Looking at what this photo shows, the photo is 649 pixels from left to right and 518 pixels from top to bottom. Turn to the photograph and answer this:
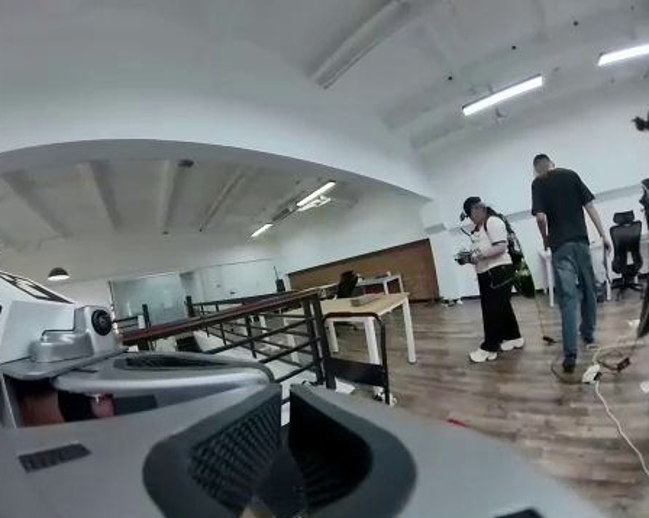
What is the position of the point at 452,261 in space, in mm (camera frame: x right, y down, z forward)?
(2621, 7, 4289)

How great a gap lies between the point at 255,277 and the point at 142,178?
13.885ft

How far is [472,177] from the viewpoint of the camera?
380.7 centimetres

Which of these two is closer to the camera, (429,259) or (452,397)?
(452,397)

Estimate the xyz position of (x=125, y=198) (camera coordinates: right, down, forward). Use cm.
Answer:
(-427.6, -146.8, 353.5)

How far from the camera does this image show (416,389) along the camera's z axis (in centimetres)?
160.9

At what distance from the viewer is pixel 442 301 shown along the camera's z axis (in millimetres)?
4498

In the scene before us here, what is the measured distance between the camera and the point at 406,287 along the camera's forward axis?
201.12 inches

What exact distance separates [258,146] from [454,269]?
4294 mm

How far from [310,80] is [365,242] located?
12.987 feet

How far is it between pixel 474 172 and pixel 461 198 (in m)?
0.551

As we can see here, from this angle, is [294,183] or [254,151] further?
[294,183]

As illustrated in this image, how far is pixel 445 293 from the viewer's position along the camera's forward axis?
174.15 inches

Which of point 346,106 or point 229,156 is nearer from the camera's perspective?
point 229,156

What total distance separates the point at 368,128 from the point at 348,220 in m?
3.021

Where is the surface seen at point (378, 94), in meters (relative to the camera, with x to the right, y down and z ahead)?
(0.873, -2.415, 2.891)

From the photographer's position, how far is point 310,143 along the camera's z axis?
198.2 cm

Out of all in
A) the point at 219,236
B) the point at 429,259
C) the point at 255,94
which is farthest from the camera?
the point at 219,236

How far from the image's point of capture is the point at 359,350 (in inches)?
110.19

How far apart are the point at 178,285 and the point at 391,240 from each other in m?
6.179

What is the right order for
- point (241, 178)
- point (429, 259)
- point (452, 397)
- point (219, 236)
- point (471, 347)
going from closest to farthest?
point (452, 397)
point (471, 347)
point (241, 178)
point (429, 259)
point (219, 236)

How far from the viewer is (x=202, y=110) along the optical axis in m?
1.261

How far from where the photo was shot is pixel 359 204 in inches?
220.60
